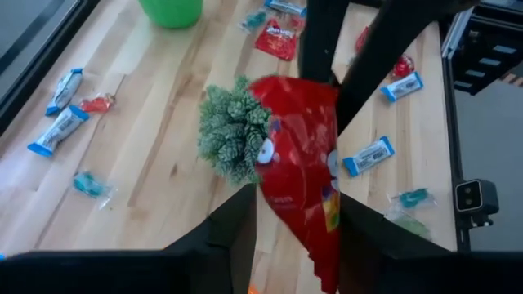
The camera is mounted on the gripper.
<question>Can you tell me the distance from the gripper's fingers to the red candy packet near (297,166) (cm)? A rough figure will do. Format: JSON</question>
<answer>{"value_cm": 4}</answer>
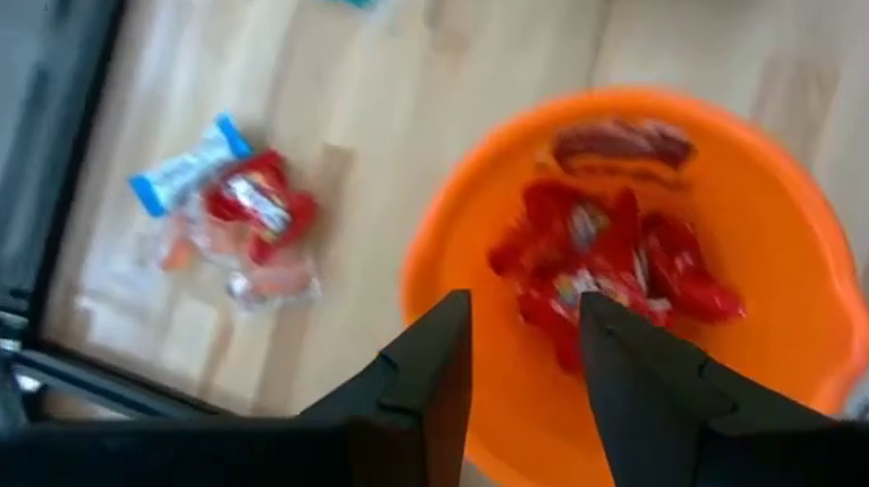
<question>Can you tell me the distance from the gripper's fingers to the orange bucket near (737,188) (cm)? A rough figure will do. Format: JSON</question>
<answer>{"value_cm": 15}</answer>
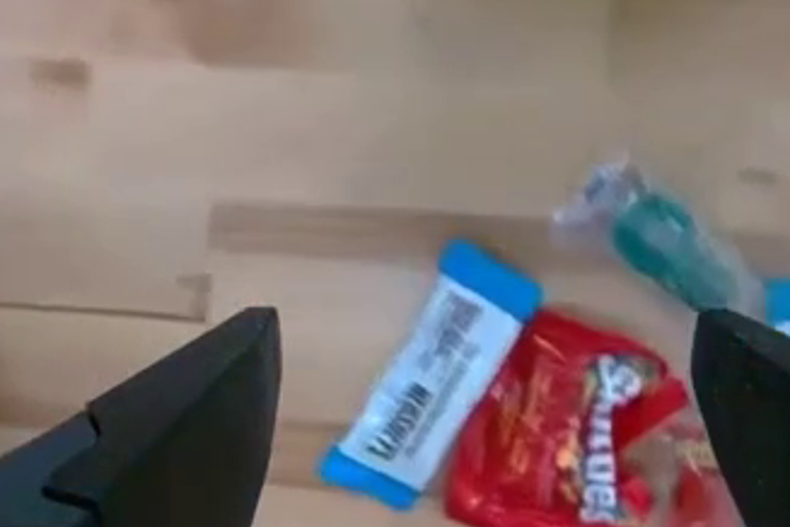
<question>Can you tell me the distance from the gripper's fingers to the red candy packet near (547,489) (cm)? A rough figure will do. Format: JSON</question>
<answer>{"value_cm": 17}</answer>
